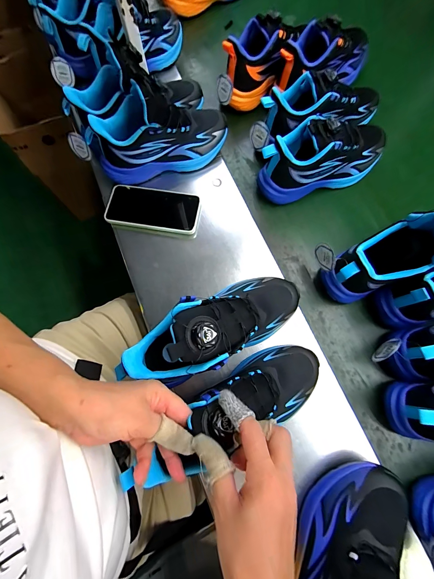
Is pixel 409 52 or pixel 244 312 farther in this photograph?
pixel 409 52

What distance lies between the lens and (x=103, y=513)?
0.233 metres

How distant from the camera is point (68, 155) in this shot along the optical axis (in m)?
0.888

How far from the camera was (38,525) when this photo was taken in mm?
161

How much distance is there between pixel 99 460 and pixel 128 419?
0.256ft

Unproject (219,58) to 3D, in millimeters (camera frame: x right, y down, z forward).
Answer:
(5, -516, 583)

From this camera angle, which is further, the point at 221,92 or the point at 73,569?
the point at 221,92

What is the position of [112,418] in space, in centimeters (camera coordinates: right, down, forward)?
(-8.7, 10.8, 21.9)

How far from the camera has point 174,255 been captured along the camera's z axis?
45.2 cm

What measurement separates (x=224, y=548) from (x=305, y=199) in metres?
0.504

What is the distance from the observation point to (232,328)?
12.56 inches

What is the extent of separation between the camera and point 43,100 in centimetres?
104.5

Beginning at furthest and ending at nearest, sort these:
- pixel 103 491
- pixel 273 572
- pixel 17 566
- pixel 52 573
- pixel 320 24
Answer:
pixel 320 24
pixel 103 491
pixel 273 572
pixel 52 573
pixel 17 566

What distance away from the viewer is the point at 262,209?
1.636 ft

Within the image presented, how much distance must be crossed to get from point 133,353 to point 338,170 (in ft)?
1.478

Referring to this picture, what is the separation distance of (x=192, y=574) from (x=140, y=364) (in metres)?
0.866

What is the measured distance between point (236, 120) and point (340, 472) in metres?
0.654

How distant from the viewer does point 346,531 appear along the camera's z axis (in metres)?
0.292

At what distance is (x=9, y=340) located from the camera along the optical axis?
0.787 feet

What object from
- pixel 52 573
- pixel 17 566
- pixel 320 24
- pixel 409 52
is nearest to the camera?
pixel 17 566

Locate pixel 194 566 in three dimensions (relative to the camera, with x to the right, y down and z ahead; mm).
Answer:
(-66, 810, 763)

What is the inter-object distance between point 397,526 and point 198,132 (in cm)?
60.3

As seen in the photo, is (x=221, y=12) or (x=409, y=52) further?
(x=409, y=52)
